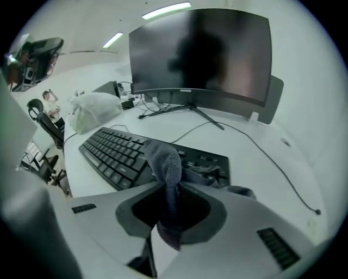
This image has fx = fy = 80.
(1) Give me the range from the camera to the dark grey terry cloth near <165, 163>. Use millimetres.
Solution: 115mm.
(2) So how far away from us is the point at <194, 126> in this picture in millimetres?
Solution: 286mm.
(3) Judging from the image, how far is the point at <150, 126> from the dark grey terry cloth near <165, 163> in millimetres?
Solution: 225mm.
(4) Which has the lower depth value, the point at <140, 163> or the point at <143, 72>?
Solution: The point at <140, 163>.
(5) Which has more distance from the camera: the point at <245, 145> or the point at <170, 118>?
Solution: The point at <170, 118>.
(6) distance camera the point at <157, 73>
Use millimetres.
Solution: 303mm.
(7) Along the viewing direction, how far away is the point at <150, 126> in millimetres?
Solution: 306mm.
